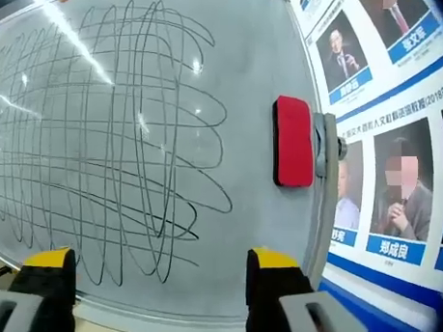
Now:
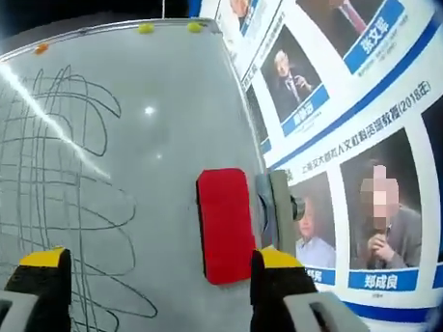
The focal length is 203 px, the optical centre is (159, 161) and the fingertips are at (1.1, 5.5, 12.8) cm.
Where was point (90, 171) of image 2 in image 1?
[188, 81]
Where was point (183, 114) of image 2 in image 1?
[264, 55]
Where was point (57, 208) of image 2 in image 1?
[155, 107]
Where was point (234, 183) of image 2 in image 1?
[300, 111]
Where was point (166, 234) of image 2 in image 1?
[248, 139]
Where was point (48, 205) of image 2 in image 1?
[146, 103]
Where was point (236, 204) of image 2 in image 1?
[302, 127]
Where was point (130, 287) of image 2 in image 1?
[214, 180]
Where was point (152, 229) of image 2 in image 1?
[238, 133]
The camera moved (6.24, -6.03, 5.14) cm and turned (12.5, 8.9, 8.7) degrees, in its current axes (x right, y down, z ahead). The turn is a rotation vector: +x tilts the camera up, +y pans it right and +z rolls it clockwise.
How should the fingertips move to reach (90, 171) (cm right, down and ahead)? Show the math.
In image 1: (188, 81)
Lens distortion: too large to triangulate
Depth ~ 21.5 cm
Right of the camera ~ -7.7 cm
Down from the camera ~ 1.1 cm
Offset = (right, down, depth) - fingertips = (-7.7, 1.1, 21.5) - (1.1, 5.5, 12.8) = (-8.8, -4.4, 8.7) cm
Between the fingers? no
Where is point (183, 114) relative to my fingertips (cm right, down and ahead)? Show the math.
In image 1: (264, 55)
Lens distortion: too large to triangulate
Depth ~ 23.9 cm
Right of the camera ~ 2.9 cm
Down from the camera ~ -5.7 cm
Offset = (right, down, depth) - fingertips = (2.9, -5.7, 23.9) - (1.1, 5.5, 12.8) = (1.8, -11.2, 11.1) cm
Between the fingers? no
